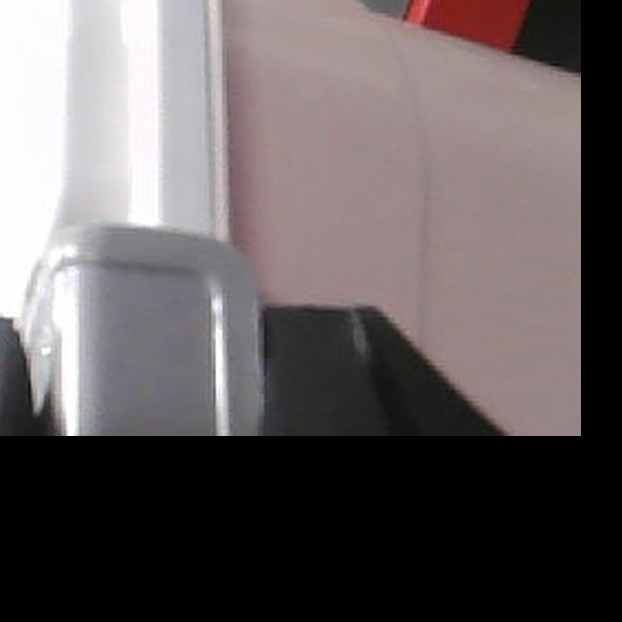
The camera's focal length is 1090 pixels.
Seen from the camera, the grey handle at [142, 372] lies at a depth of 4.0 in.
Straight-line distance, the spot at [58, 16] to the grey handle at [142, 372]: 4.0 in.
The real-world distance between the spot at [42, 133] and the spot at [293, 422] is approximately 4.1 in.
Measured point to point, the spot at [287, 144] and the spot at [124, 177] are 1.4 in apart.
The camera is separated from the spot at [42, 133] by 7.2 in.
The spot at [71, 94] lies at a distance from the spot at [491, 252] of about 3.5 in.
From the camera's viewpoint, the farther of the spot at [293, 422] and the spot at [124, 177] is the spot at [124, 177].
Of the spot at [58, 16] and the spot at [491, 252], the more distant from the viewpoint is the spot at [491, 252].
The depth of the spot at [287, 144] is 7.5 in.
